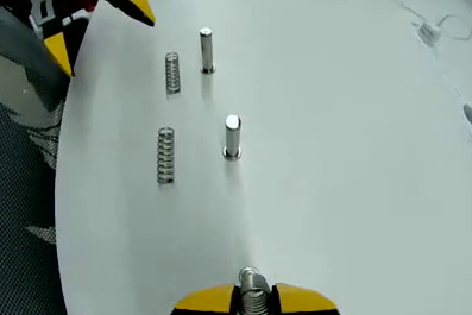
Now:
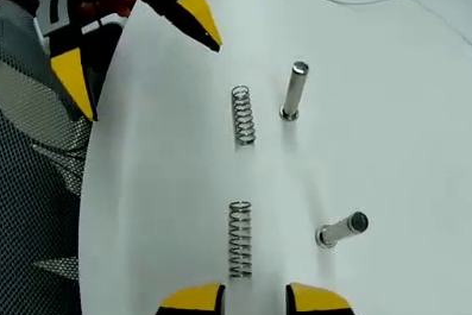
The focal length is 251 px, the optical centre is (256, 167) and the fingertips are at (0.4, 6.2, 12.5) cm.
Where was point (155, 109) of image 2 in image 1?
[114, 76]
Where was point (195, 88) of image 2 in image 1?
[142, 58]
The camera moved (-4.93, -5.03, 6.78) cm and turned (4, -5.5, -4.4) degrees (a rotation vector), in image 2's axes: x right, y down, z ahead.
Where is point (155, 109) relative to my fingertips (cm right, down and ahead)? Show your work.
Match in image 1: (114, 76)
Lens distortion: too large to triangulate
Estimated depth ≈ 21.0 cm
Right of the camera ≈ -9.2 cm
Down from the camera ≈ -5.2 cm
From the fingertips = (right, down, depth) - fingertips = (-9.2, -5.2, 21.0) - (0.4, 6.2, 12.5) = (-9.6, -11.4, 8.5) cm
Would the fingertips close on that exact spot? no
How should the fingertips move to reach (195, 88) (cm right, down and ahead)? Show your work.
Match in image 1: (142, 58)
Lens distortion: too large to triangulate
Estimated depth ≈ 22.1 cm
Right of the camera ≈ -5.7 cm
Down from the camera ≈ -7.3 cm
From the fingertips = (right, down, depth) - fingertips = (-5.7, -7.3, 22.1) - (0.4, 6.2, 12.5) = (-6.1, -13.5, 9.6) cm
Would the fingertips close on that exact spot? no
